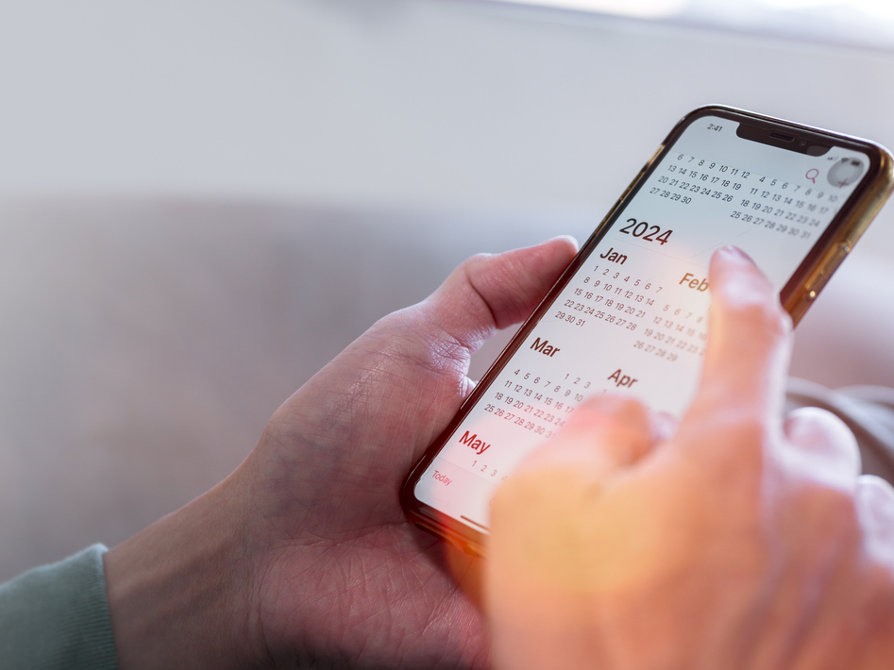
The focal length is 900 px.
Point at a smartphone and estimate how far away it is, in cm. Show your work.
Position in the image: (653, 292)
Edge pixels: (405, 509), (839, 133)
Span in pixels = √((839 − 405)² + (509 − 133)²) = 574 px
True span ≈ 16.3 cm
Depth = focal length × true span ÷ span in pixels = 900 × 16.3 ÷ 574 = 25.6 cm
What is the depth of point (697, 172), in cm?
27.1
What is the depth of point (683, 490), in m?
0.165
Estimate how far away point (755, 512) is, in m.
0.163
